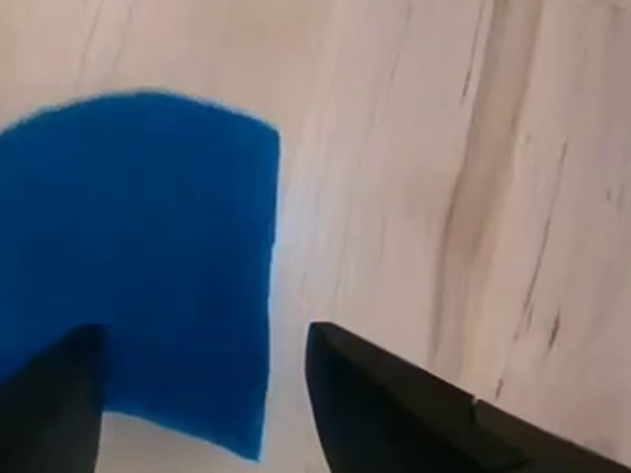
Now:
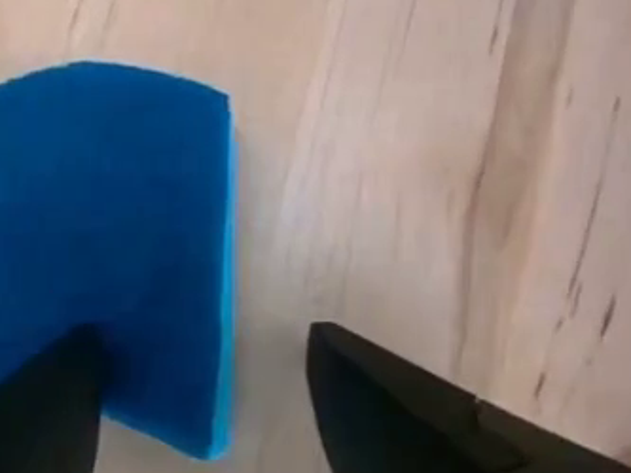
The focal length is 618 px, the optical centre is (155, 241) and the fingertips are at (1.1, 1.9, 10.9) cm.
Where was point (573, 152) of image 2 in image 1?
[528, 190]
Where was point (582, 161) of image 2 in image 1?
[536, 198]
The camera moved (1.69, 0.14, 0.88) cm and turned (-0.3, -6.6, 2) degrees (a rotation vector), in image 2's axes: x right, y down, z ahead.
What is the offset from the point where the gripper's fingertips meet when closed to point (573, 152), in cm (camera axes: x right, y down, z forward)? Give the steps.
In image 1: (528, 190)
Lens distortion: small
With the camera's turn undone = (528, 190) rotated by (0.3, 6.6, -2) degrees = (631, 167)
Parallax in x = 631 - 573 = 58 px
Pixels from centre = 631 - 155 = 476 px
Depth = (focal length * move right - pixels from centre * move ahead) / parallax = (618 * 1.69 - 476 * 0.88) / 58 = (1044.42 - 418.88) / 58 = 625.54 / 58 = 10.8 cm
Right of the camera = (x - centre x) * depth / focal length = (573 - 155) * 10.8 / 618 = 7.3 cm
Down from the camera = (y - centre y) * depth / focal length = (152 - 241) * 10.8 / 618 = -1.6 cm
From the fingertips = (right, down, depth) - fingertips = (7.3, -1.6, 10.8) - (1.1, 1.9, 10.9) = (6.2, -3.5, -0.1) cm
Would closing now pinch that exact spot? no
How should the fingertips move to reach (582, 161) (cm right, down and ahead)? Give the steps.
In image 1: (536, 198)
Lens distortion: small
With the camera's turn undone = (536, 198) rotated by (0.3, 6.6, -2) degrees = (640, 175)
Parallax in x = 640 - 582 = 58 px
Pixels from centre = 640 - 155 = 485 px
Depth = (focal length * move right - pixels from centre * move ahead) / parallax = (618 * 1.69 - 485 * 0.88) / 58 = (1044.42 - 426.8) / 58 = 617.62 / 58 = 10.6 cm
Right of the camera = (x - centre x) * depth / focal length = (582 - 155) * 10.6 / 618 = 7.3 cm
Down from the camera = (y - centre y) * depth / focal length = (161 - 241) * 10.6 / 618 = -1.4 cm
From the fingertips = (right, down, depth) - fingertips = (7.3, -1.4, 10.6) - (1.1, 1.9, 10.9) = (6.2, -3.3, -0.3) cm
Would closing now pinch that exact spot? no
